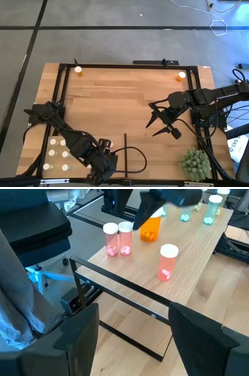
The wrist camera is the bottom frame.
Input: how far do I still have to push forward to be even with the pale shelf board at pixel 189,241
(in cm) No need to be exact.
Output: 31 cm
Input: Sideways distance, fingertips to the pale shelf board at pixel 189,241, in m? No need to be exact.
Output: right 0.14 m
